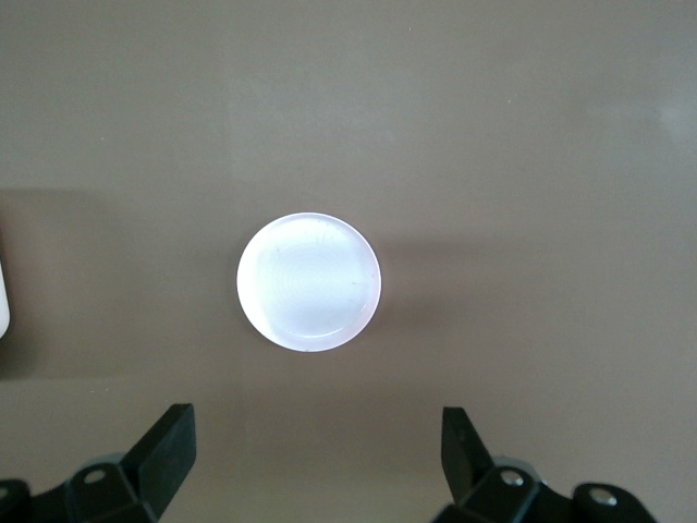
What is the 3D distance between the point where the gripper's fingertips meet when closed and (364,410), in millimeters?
462

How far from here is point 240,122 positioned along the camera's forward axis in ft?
1.708

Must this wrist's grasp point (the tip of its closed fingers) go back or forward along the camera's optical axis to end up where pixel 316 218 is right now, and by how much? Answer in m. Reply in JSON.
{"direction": "forward", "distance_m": 0.373}

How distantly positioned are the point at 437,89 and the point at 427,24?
76 millimetres

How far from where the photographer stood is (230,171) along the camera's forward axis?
0.532 metres

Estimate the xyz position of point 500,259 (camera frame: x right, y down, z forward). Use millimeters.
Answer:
(200, -5, 563)

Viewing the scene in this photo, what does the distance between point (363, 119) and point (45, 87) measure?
38.8cm

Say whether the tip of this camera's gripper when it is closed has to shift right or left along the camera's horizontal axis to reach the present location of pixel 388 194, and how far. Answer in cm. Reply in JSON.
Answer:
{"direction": "right", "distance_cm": 5.8}

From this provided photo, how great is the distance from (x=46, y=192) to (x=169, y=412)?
1.716 ft

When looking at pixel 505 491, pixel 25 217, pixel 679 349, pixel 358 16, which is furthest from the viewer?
pixel 679 349

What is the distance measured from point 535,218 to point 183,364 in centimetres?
51.5

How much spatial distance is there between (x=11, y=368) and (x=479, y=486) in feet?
2.265

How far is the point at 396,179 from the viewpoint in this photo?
53.9 centimetres

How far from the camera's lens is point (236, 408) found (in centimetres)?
59.5

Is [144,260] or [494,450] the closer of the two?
[144,260]

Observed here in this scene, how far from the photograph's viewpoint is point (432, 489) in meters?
0.627

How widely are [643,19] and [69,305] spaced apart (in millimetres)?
816

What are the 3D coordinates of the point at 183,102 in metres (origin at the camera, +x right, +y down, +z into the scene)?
(-0.206, -0.197, 0.514)

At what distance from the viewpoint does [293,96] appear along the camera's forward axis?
0.516 metres

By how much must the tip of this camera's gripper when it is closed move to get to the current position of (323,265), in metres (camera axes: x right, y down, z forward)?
(-0.025, -0.057, 0.392)

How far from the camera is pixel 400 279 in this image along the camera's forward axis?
565 mm

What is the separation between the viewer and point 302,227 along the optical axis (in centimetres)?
54.3

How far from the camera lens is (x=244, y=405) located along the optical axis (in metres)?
0.594

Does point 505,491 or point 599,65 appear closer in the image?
point 505,491

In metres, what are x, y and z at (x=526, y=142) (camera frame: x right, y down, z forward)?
(0.223, -0.154, 0.534)

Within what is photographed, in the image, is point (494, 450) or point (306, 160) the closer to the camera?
point (306, 160)

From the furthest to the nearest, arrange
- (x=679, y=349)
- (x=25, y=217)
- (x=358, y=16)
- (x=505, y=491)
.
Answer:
(x=679, y=349)
(x=25, y=217)
(x=358, y=16)
(x=505, y=491)
